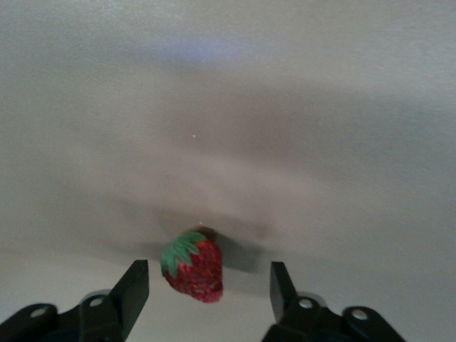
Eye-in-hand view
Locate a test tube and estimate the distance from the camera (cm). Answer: Not in view
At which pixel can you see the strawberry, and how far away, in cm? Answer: column 194, row 266, 14 centimetres
